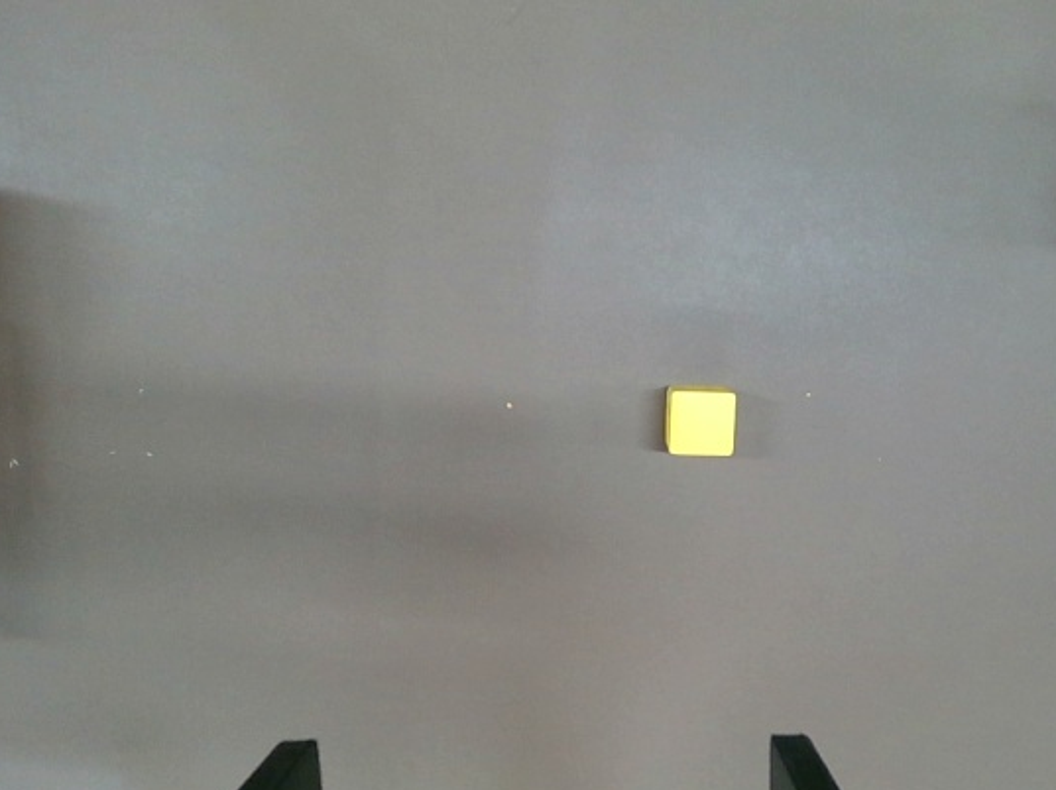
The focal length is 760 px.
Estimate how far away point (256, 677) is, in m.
0.697
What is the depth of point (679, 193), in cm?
58.9
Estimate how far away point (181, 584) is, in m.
0.679
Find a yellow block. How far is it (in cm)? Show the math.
Location: (699, 411)
Edge pixels: (667, 420), (734, 423)
Apparent size = √((734 − 667)² + (423 − 420)²) = 67 px
Actual size ≈ 5.0 cm
Distance from the camera = focal length × actual size / apparent size = 760 × 5.0 / 67 = 56.7 cm
